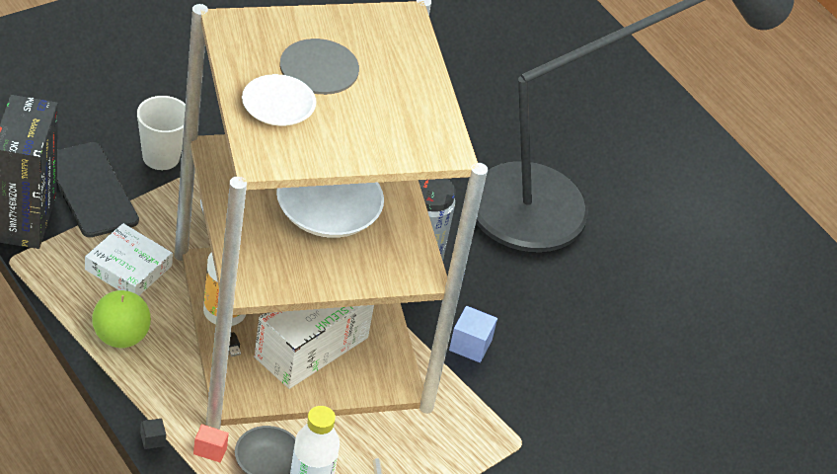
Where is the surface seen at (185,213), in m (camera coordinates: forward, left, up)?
(2.522, 0.289, 0.029)

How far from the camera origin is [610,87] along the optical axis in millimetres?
2932

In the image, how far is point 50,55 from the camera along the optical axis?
2.82 metres

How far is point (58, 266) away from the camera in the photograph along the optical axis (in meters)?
2.55

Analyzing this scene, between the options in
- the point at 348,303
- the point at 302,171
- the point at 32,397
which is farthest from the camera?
the point at 32,397

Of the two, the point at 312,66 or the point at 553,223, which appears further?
the point at 553,223

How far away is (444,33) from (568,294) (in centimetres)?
51.9

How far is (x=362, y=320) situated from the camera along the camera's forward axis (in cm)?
248.0

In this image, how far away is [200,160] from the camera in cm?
241.3

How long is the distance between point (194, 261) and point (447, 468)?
0.43 metres

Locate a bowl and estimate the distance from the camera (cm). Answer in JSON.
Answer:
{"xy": [333, 207], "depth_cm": 238.3}

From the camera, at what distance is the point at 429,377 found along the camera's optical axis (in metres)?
2.42

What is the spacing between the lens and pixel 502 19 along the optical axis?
3.00 metres

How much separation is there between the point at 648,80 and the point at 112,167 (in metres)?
0.80

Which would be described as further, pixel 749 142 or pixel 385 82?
pixel 749 142

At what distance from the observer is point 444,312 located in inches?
91.95

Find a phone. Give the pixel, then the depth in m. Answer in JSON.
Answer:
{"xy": [93, 191], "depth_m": 2.635}

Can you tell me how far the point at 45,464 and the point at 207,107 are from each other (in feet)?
2.34

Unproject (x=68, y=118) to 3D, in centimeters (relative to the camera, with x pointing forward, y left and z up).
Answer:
(273.7, 47.1, 16.0)
